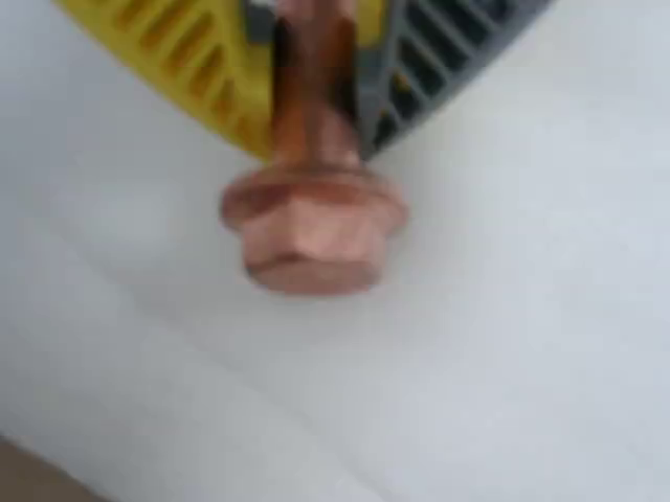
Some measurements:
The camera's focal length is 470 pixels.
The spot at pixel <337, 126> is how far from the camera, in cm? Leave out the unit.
9.4
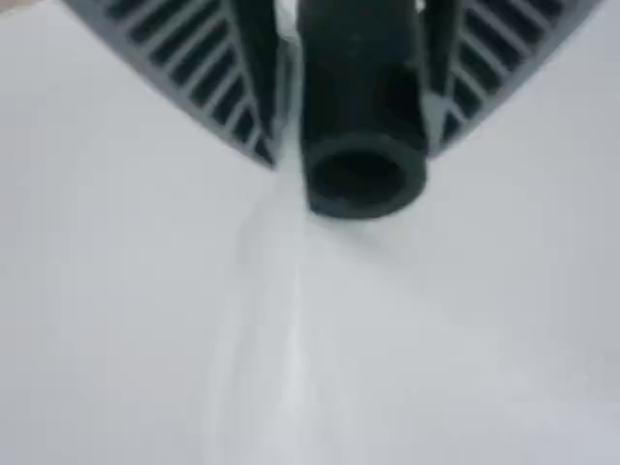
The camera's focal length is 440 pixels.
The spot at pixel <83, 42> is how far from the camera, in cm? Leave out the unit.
15.5
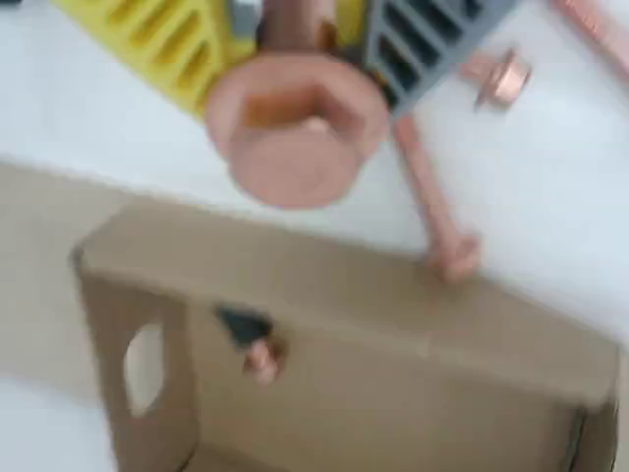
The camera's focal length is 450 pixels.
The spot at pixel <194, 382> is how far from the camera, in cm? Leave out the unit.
27.5
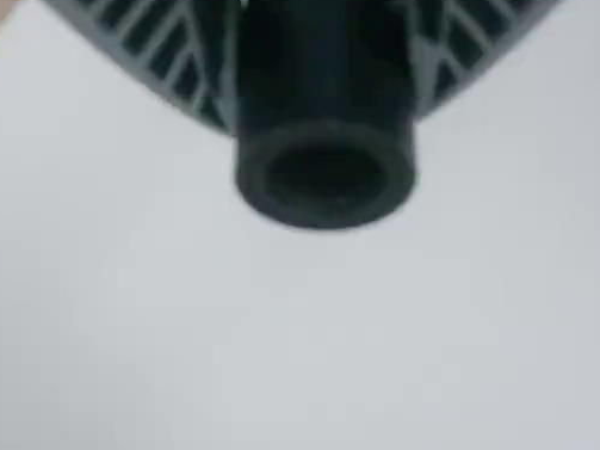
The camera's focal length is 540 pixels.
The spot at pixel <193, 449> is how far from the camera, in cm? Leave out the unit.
26.3
